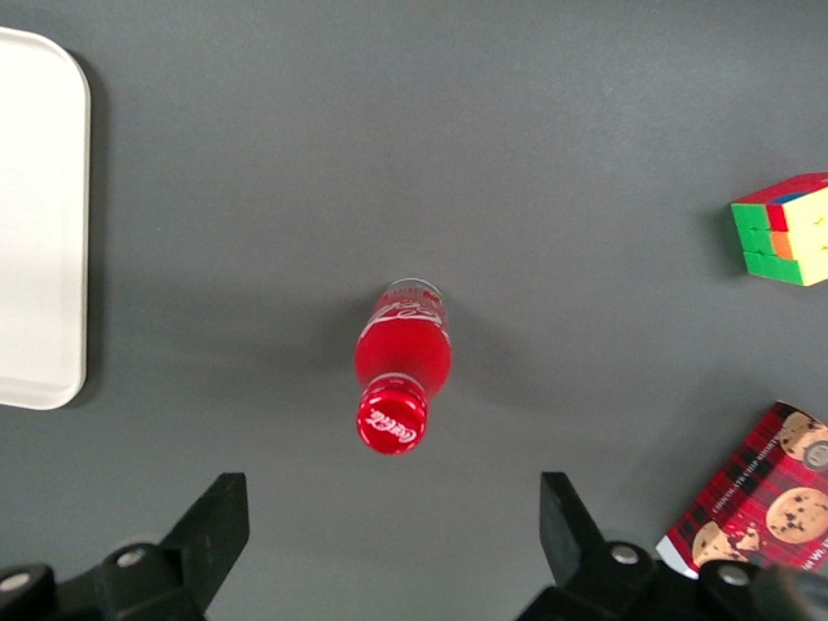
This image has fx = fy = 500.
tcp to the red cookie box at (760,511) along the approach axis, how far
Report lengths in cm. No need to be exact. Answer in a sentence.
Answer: Along the tool axis, the red cookie box at (760,511) sits beyond the tool tip by 20 cm.
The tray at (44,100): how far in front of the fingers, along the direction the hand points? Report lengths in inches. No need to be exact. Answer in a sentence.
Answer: The approach depth from the fingertips to the tray at (44,100) is about 8 in.
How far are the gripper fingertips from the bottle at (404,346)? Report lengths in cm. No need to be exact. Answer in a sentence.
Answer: The Euclidean distance from the gripper fingertips to the bottle at (404,346) is 9 cm.
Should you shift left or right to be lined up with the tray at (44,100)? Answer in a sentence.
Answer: To line up with the tray at (44,100), the gripper must shift left.
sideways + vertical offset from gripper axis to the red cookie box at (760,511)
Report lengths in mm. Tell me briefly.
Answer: Move 263 mm right and 123 mm down.
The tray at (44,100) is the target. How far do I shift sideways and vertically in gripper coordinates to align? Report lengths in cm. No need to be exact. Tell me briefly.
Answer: You'd move 25 cm left and 17 cm up.
